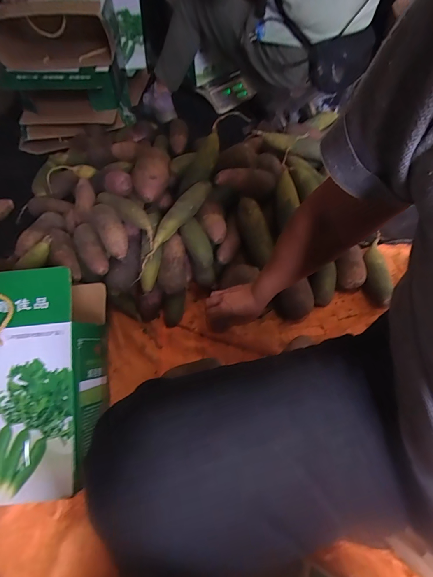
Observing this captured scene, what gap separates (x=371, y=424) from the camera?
299 mm

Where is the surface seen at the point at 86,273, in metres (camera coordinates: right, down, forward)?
(-0.301, -0.036, 0.736)

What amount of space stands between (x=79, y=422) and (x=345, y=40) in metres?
1.167

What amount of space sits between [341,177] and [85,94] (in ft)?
3.818

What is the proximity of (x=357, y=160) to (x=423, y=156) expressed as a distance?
0.055 meters

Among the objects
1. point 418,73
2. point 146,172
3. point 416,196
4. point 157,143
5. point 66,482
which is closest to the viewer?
point 418,73

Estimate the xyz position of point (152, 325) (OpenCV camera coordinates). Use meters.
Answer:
(-0.158, 0.092, 0.784)

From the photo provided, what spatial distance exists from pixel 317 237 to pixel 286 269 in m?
0.080

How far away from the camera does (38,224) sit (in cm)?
80.1

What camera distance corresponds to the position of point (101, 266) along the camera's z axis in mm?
717

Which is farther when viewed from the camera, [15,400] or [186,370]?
[186,370]

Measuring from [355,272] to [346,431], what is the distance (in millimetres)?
565

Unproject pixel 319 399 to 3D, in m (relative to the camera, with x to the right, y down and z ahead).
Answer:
(0.094, 0.101, 0.289)

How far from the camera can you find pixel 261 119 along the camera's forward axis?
3.976 ft

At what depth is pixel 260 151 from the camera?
110.2 centimetres

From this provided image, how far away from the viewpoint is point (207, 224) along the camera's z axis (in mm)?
783

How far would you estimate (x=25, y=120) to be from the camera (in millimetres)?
1116

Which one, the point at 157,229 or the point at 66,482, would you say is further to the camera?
the point at 157,229

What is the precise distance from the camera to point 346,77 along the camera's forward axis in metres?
0.997

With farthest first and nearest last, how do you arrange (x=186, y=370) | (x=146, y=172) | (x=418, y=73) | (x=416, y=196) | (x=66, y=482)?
(x=146, y=172), (x=186, y=370), (x=66, y=482), (x=416, y=196), (x=418, y=73)

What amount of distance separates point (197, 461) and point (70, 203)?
100.2 centimetres

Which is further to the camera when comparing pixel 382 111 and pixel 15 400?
pixel 15 400

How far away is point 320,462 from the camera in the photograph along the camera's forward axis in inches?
10.19
